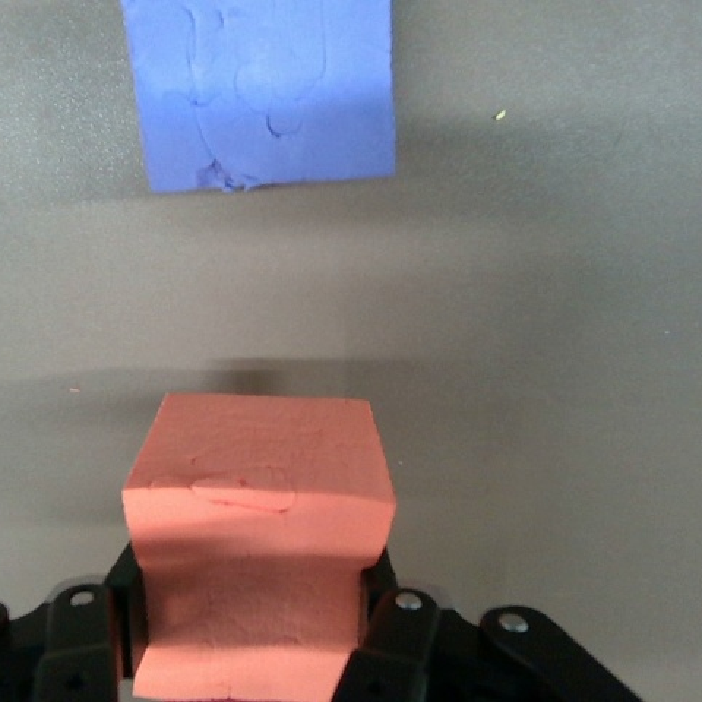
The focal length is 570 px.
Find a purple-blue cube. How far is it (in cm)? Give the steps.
Pixel: (259, 89)
Opposite edges: (136, 96), (392, 90)
Apparent size = √((392 − 136)² + (96 − 90)²) = 256 px
Real size ≈ 6.0 cm
Distance from the camera = focal length × real size / apparent size = 570 × 6.0 / 256 = 13.4 cm
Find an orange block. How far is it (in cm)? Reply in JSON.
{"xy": [262, 490], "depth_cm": 12.2}
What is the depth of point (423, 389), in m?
0.23
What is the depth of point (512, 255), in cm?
20.9
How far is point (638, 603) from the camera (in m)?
0.27
